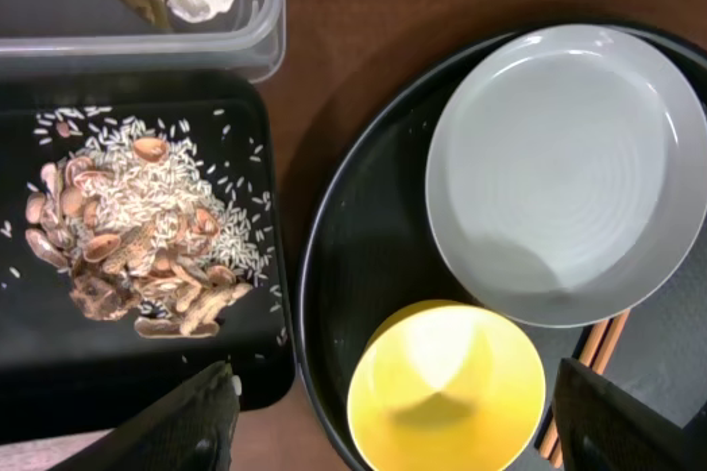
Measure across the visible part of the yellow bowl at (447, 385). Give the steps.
Actual span ≈ 11.9 cm
Edges: (351, 385), (544, 385)
Span in pixels = 544 − 351 = 193 px
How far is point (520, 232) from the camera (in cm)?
29.9
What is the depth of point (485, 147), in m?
0.286
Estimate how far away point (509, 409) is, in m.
0.287
